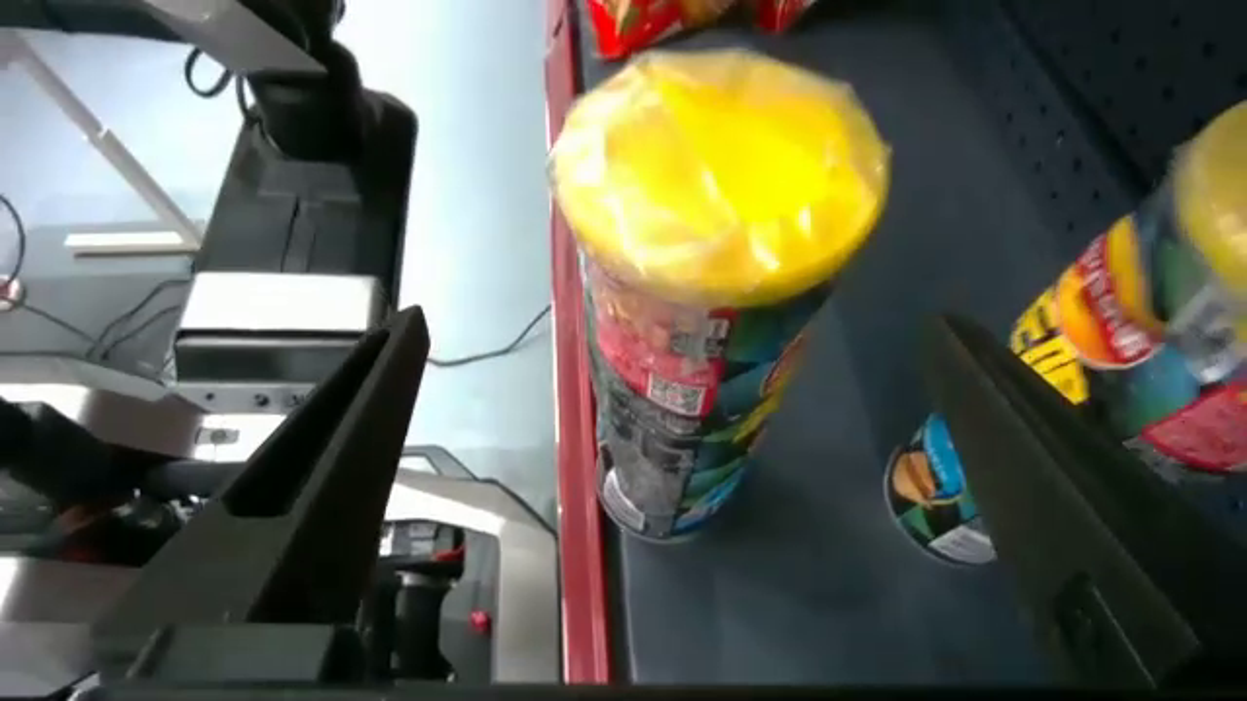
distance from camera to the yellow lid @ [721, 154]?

4.7 inches

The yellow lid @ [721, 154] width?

2.6 inches

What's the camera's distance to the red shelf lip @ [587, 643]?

11.4 inches

